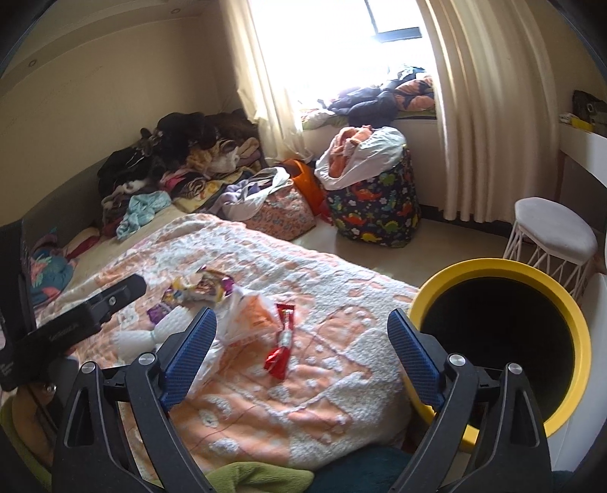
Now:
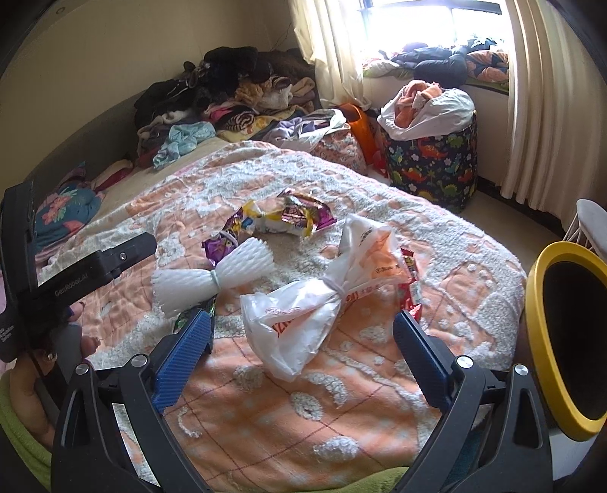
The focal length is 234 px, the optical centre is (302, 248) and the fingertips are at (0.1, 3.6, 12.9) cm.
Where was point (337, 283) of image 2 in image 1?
[221, 335]
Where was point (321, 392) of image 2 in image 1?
[215, 409]
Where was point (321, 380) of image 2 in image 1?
[214, 400]
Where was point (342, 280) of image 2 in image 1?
[224, 333]
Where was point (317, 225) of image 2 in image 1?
[225, 292]
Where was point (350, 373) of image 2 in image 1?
[234, 396]
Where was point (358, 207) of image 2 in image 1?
[261, 272]
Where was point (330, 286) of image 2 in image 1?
[217, 337]
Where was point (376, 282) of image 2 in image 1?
[254, 332]
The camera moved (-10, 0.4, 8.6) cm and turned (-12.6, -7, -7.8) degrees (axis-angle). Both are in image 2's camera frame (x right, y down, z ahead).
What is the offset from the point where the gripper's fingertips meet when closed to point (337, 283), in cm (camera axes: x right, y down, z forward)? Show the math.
Same point in image 1: (221, 335)
Lens distortion: too large to triangulate
Depth by eye ≈ 18.6 cm
Right of the camera = (x − centre x) × depth / focal length = (337 − 302) × 18.6 / 234 = 2.8 cm
Down from the camera = (y − centre y) × depth / focal length = (283 − 248) × 18.6 / 234 = 2.8 cm
From the fingertips = (right, down, depth) − fingertips = (2.8, 2.8, 18.6) − (0.1, 3.6, 12.9) = (2.7, -0.8, 5.7) cm
Is that point where the fingertips would close? no
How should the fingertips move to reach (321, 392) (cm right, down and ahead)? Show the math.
Same point in image 1: (215, 409)
Lens distortion: too large to triangulate
Depth by eye ≈ 15.1 cm
Right of the camera ≈ 1.5 cm
Down from the camera ≈ 10.8 cm
From the fingertips = (right, down, depth) − fingertips = (1.5, 10.8, 15.1) − (0.1, 3.6, 12.9) = (1.4, 7.2, 2.2) cm
Is that point where the fingertips would close? no
